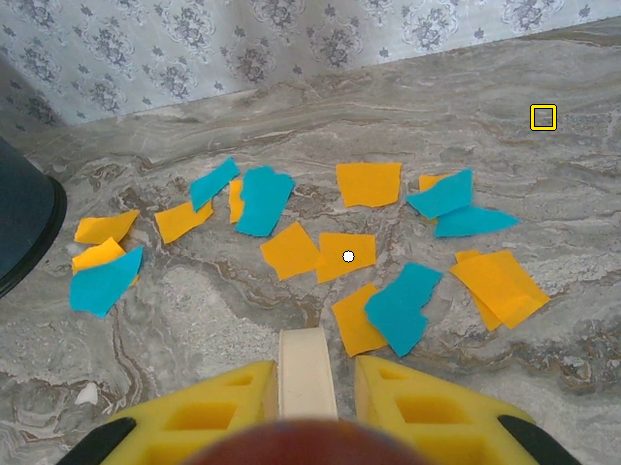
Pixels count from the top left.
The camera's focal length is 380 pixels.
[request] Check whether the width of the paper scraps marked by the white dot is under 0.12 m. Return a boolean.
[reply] True
